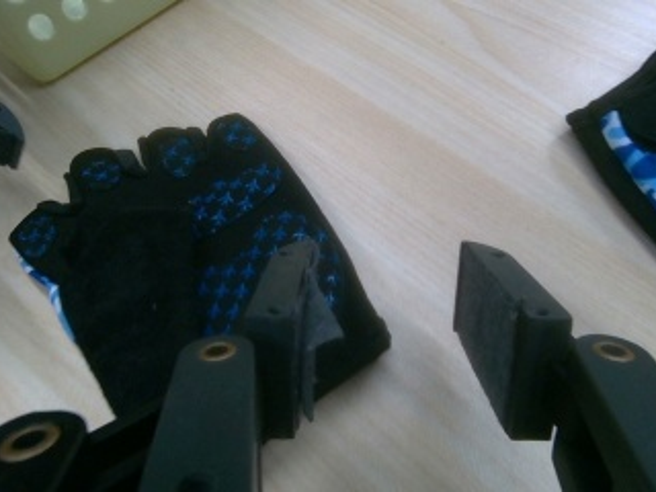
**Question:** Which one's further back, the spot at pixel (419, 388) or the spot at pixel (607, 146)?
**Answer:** The spot at pixel (607, 146) is more distant.

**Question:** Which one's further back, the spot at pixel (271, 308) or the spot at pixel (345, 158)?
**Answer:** The spot at pixel (345, 158) is more distant.

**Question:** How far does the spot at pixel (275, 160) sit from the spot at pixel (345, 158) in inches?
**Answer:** I get 1.1 inches.

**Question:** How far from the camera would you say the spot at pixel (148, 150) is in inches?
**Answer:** 6.3 inches, roughly.

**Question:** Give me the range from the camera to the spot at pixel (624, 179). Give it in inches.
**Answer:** It's about 5.7 inches away.

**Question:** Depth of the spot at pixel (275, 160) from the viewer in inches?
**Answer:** Around 6.0 inches.

